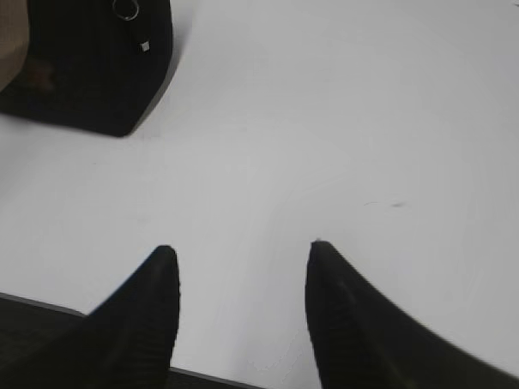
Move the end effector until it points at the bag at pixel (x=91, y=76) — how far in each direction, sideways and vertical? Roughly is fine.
Left 13 cm; up 1 cm

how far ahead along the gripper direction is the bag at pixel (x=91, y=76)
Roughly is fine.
28 cm

